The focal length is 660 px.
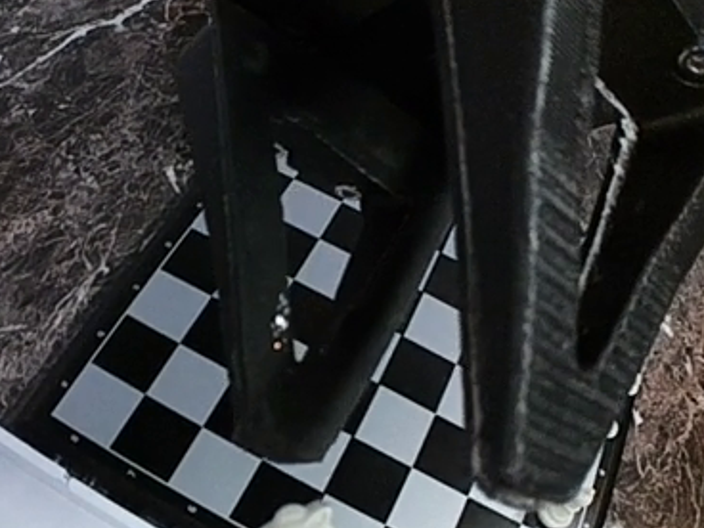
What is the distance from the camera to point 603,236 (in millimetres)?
86

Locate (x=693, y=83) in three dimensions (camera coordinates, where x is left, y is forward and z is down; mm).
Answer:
(-50, 85, -27)

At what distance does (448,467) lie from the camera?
0.307m

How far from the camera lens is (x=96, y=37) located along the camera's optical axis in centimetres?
44.9

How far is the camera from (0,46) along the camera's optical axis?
1.400 feet

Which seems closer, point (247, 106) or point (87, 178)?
point (247, 106)

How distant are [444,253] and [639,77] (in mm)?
293

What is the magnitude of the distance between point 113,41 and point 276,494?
1.149 ft

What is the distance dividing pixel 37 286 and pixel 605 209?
1.034 ft

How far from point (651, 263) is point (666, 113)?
0.027 meters

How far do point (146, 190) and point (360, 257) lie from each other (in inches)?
11.07

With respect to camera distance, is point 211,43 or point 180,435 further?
point 180,435

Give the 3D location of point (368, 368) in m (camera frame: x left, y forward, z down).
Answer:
(-0.003, 0.115, 0.018)

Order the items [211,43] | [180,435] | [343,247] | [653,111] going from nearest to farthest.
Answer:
[653,111], [211,43], [180,435], [343,247]

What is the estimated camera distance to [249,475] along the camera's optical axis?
0.929 feet

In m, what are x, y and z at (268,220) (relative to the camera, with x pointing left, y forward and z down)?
(0.014, 0.107, -0.007)

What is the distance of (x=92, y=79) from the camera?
423mm

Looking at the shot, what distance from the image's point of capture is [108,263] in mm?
345

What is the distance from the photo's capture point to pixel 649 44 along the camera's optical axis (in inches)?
3.23

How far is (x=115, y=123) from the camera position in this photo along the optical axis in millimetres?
403

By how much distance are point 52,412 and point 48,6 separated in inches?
13.78

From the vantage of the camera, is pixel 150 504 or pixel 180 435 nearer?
pixel 150 504

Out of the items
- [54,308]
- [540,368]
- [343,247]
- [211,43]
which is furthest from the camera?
[343,247]
